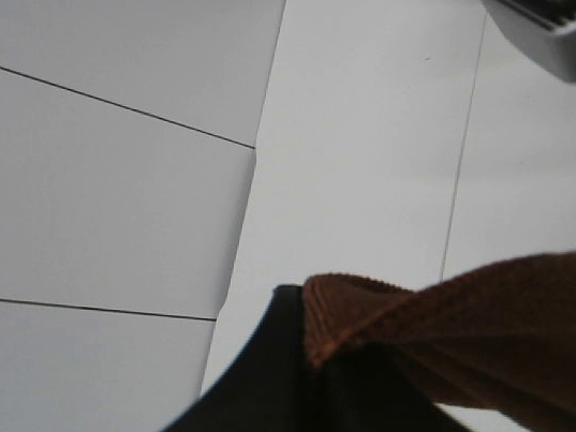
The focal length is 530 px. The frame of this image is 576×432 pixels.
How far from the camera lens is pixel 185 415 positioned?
73mm

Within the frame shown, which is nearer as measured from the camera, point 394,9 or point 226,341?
point 394,9

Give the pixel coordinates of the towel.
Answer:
[500,326]

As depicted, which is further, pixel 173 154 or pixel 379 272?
pixel 173 154

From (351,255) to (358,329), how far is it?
765 millimetres

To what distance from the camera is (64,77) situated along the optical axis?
929mm

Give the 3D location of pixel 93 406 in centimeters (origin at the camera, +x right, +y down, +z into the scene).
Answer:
(-34.1, 33.5, 97.5)

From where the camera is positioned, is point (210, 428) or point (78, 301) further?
point (78, 301)

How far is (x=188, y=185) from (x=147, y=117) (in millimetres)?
153

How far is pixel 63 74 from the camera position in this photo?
0.928 meters

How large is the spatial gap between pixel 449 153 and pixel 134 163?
1.907 ft

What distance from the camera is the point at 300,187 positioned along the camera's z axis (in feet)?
3.254

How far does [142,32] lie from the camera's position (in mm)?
997

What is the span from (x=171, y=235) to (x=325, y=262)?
12.79 inches

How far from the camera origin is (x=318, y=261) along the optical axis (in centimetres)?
92.0

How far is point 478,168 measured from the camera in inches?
26.57

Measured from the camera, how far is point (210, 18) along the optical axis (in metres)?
1.071

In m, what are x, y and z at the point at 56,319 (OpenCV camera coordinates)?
(-0.394, 0.176, 0.936)
